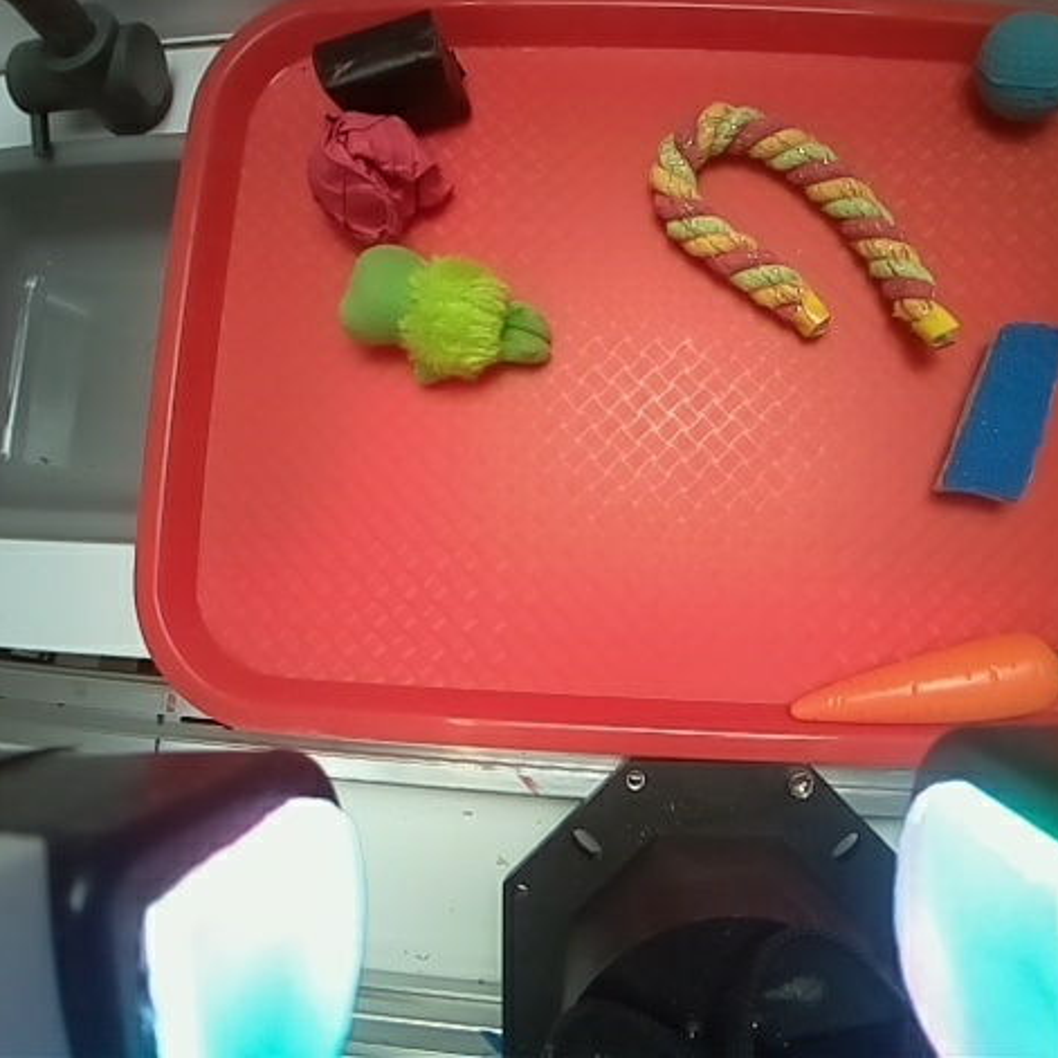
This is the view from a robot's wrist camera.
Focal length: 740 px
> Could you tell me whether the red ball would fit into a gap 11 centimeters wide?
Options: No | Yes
Yes
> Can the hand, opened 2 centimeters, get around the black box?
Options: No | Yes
No
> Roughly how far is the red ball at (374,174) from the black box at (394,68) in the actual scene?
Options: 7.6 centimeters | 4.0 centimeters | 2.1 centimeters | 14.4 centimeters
4.0 centimeters
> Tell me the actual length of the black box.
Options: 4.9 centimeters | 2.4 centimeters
4.9 centimeters
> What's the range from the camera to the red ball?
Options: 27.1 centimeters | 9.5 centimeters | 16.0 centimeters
27.1 centimeters
